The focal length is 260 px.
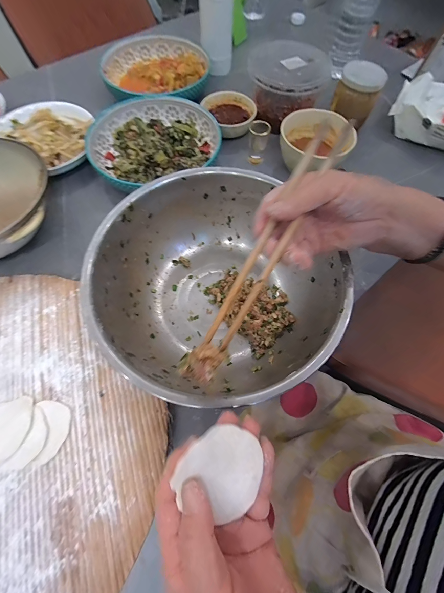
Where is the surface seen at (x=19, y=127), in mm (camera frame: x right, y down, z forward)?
(-365, -305, 461)

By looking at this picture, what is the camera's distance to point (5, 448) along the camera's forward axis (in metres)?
0.260

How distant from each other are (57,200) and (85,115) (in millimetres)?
177

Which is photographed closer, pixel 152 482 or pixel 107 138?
pixel 152 482

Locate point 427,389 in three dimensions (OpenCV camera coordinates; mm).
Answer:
(448, 201, 555)

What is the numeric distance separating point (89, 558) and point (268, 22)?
1.089 meters

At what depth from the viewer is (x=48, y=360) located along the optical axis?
30.2 centimetres

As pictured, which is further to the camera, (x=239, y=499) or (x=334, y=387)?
(x=334, y=387)

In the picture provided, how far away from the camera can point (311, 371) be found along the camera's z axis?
8.72 inches

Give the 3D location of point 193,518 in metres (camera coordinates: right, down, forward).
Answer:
(-0.017, 0.131, 0.150)

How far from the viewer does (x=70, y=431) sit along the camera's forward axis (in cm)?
27.2

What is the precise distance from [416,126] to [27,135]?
0.689 m

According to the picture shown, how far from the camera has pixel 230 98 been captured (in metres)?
0.495

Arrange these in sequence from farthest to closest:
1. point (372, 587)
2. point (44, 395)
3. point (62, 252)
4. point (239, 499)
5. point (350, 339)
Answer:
point (350, 339) → point (62, 252) → point (44, 395) → point (372, 587) → point (239, 499)

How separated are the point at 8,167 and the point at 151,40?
0.431m

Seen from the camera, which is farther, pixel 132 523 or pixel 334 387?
pixel 334 387

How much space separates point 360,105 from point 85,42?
3.043 ft

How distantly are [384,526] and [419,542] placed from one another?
0.037m

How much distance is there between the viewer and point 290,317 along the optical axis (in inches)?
12.60

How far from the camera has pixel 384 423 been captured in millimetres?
419

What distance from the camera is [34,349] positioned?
307 millimetres

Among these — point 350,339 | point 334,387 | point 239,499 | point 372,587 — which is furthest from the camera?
point 350,339

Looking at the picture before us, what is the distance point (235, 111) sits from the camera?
0.493 metres
